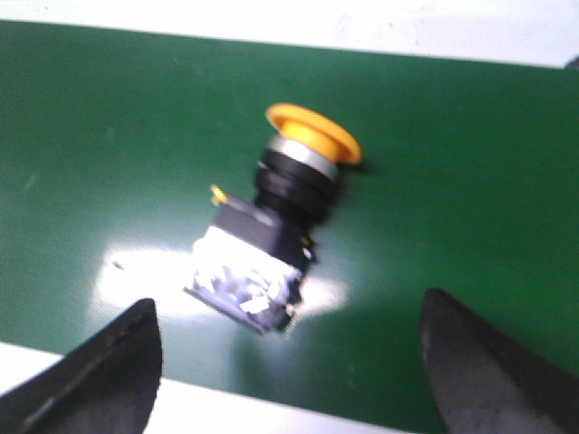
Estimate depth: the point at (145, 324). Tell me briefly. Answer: I'd estimate 10.1 centimetres.
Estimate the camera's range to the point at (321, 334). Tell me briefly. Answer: Looks like 17.5 centimetres.
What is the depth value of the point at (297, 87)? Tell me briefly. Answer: 20.1 centimetres.
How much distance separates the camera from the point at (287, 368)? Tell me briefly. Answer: It's about 17.3 centimetres away.
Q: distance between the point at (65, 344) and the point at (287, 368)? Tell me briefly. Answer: That's roughly 9.2 centimetres.
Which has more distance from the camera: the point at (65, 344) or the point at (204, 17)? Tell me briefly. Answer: It would be the point at (204, 17).
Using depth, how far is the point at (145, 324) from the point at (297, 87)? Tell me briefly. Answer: Somewhere around 13.4 centimetres.
